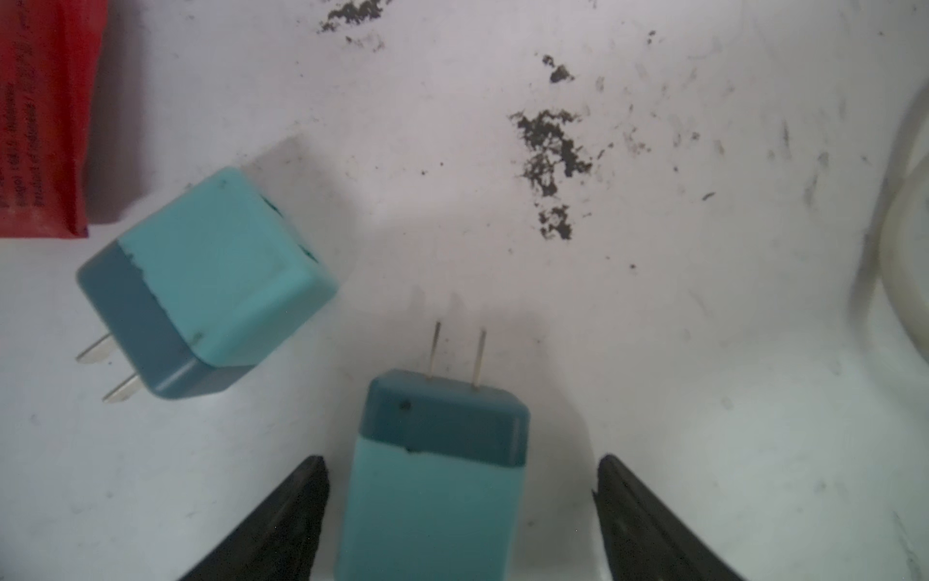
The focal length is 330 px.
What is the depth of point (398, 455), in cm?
7.5
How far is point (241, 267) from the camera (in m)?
0.081
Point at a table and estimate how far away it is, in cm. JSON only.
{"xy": [704, 352], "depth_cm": 10.8}
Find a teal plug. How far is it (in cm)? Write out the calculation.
Position in the image: (437, 478)
Edges: (355, 447), (524, 476)
Span in pixels = √((524 − 355)² + (476 − 447)²) = 171 px
Physical span ≈ 4.0 cm
Distance from the camera = focal length × physical span ÷ span in pixels = 330 × 4.0 ÷ 171 = 7.7 cm
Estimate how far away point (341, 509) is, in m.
0.097
